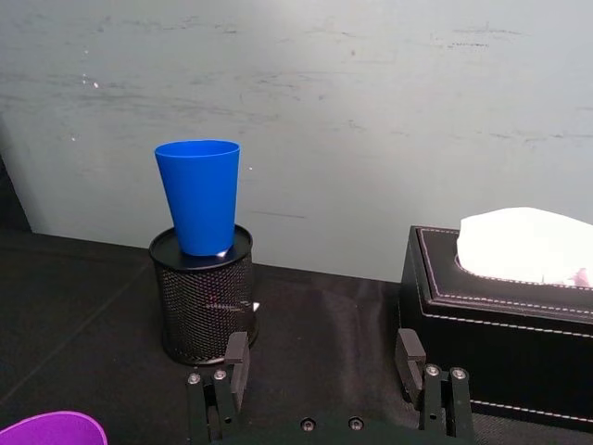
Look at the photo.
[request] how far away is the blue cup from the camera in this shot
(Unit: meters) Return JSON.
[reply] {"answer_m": 0.250}
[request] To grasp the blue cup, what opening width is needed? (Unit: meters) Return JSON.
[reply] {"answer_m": 0.050}
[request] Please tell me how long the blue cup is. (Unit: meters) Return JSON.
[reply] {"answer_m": 0.093}
